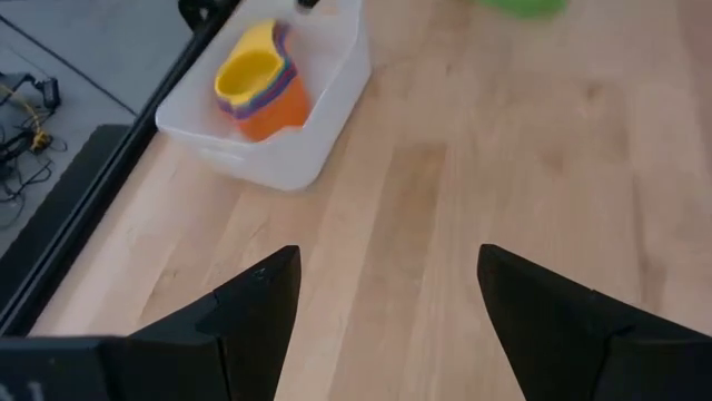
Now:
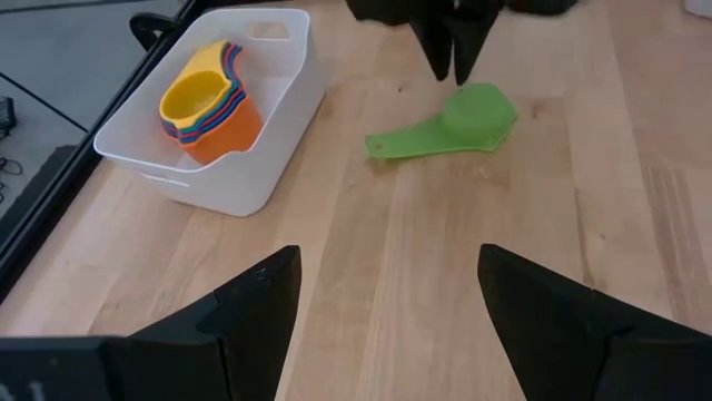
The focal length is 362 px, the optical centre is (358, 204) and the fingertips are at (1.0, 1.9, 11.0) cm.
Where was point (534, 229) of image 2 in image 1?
[588, 214]
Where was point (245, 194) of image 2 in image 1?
[295, 169]
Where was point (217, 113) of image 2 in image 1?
[270, 90]
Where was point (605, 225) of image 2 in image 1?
[666, 212]
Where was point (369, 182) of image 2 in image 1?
[419, 161]
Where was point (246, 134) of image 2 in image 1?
[299, 111]
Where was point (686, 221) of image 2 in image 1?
out of view
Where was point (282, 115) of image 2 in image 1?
[332, 93]
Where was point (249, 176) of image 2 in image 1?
[300, 152]
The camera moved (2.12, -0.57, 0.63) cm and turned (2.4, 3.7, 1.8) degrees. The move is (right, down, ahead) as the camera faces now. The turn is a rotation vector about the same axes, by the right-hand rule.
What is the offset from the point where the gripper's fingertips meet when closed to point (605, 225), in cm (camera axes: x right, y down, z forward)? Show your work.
Match in image 1: (666, 212)
Lens distortion: small
Corrected for the turn = (666, 212) rotated by (-2.4, -3.7, -1.8) degrees = (628, 218)
Shift in x = 628 − 605 = 23 px
Pixels from centre = 628 − 358 = 270 px
Depth = (focal length × move right − pixels from centre × move ahead) ÷ shift = (362 × 2.12 − 270 × 0.63) ÷ 23 = (767.44 − 170.1) ÷ 23 = 597.34 ÷ 23 = 26.0 cm
Right of the camera ≈ 18.0 cm
Down from the camera ≈ 1.6 cm
From the fingertips = (right, down, depth) − fingertips = (18.0, 1.6, 26.0) − (1.0, 1.9, 11.0) = (17.0, -0.3, 15.0) cm
Between the fingers? no
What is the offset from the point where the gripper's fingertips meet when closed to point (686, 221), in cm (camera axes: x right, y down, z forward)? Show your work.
Match in image 1: out of view, so can't triangulate
Depth ≈ 24.4 cm
Right of the camera ≈ 22.5 cm
Down from the camera ≈ 1.2 cm
From the fingertips = (right, down, depth) − fingertips = (22.5, 1.2, 24.4) − (1.0, 1.9, 11.0) = (21.5, -0.7, 13.4) cm
Between the fingers? no
